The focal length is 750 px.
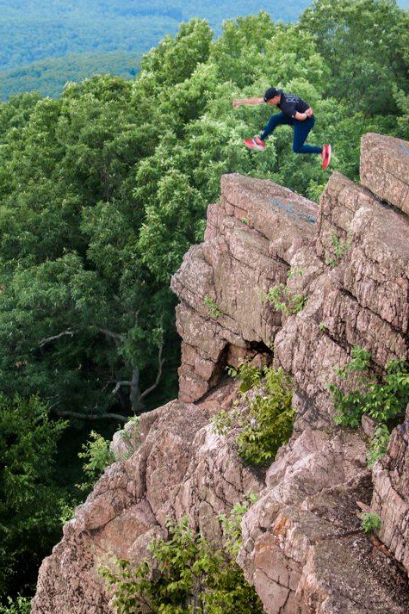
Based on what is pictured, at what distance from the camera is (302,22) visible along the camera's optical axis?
45507mm

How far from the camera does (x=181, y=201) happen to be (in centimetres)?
2798

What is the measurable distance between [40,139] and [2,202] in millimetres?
4136

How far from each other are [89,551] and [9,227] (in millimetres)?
16001

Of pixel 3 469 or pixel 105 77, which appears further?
pixel 105 77

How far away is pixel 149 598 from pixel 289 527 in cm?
542

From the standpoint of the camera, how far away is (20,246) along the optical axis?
3130 cm

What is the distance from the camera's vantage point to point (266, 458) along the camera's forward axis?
15.9 meters

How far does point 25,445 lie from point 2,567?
3.91 m

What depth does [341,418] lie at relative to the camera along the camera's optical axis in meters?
14.7

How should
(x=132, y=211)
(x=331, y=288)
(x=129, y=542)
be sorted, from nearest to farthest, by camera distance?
(x=331, y=288) → (x=129, y=542) → (x=132, y=211)

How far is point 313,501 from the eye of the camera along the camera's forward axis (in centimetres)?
1297

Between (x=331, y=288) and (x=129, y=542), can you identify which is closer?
(x=331, y=288)

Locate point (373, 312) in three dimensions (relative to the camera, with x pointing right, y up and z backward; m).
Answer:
(3.26, -0.09, -14.64)

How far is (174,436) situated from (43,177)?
1761cm

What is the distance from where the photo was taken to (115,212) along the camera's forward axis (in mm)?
29921

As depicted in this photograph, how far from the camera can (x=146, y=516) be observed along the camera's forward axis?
62.3ft

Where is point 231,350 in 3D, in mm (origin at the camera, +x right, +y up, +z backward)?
(739, -1213, -21059)

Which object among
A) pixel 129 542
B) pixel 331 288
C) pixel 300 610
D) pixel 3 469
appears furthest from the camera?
pixel 3 469

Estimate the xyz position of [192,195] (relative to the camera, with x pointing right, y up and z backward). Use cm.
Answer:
(-45, 422, -2818)

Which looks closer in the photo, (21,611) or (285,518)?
(285,518)

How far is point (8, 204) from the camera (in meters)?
32.1

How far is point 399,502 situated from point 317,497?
4.81 feet
